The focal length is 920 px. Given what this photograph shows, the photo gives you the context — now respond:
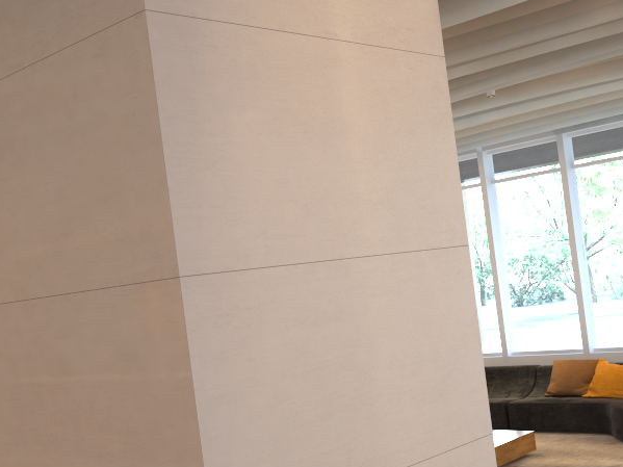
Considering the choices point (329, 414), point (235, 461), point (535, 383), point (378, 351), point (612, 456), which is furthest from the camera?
point (535, 383)

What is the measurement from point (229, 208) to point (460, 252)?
3.35ft

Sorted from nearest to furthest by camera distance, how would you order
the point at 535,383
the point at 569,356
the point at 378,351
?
the point at 378,351, the point at 535,383, the point at 569,356

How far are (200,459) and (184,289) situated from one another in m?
0.40

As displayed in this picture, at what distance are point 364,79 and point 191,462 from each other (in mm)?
1245

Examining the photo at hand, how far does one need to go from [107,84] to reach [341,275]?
0.81m

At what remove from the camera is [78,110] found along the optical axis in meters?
2.35

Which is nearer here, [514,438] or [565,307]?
[514,438]

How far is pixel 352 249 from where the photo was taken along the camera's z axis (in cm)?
261

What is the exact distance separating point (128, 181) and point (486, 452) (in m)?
1.52

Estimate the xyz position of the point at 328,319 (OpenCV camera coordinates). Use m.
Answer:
(0.04, 0.23, 2.50)

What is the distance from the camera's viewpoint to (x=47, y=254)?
2487 mm

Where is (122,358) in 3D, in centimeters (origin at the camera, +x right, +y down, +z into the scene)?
(-48, 31, 229)

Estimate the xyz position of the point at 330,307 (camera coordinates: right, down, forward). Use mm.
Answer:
(51, 202, 2509)

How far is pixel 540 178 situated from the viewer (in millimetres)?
14519

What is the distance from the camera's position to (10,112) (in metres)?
2.57

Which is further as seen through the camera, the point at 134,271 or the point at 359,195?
the point at 359,195

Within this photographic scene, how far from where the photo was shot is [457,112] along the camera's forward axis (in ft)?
36.1

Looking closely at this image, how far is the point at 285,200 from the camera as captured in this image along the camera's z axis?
95.7 inches

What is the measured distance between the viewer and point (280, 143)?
244 centimetres

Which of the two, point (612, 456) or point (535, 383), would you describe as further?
point (535, 383)

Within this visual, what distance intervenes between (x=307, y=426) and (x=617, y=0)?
5627mm

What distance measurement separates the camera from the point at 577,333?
14.2 meters
